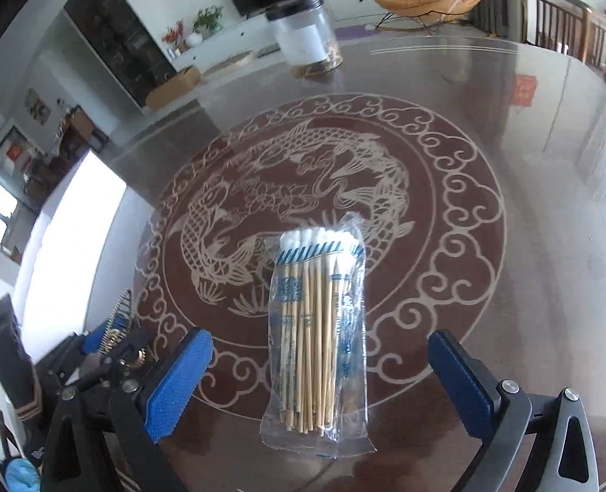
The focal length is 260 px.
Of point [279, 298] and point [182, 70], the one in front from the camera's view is point [279, 298].
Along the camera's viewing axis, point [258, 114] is 308mm out.
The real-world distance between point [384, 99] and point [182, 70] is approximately 2870mm.
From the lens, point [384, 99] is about 245mm away.
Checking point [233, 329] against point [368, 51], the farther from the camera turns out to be point [368, 51].
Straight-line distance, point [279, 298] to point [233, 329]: 70mm.
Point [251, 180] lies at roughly 242mm from the camera.
